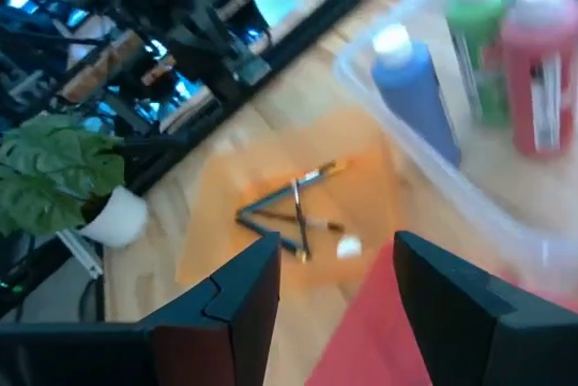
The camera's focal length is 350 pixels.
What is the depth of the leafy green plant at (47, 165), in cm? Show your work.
True size ≈ 15.7 cm
Endpoints: (47, 115), (47, 233)
Apparent size = 233 - 115 = 118 px
Depth = focal length × true size / apparent size = 350 × 15.7 / 118 = 46.6 cm
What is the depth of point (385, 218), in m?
0.377
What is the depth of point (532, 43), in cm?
23.9
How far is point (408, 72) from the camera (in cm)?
27.6
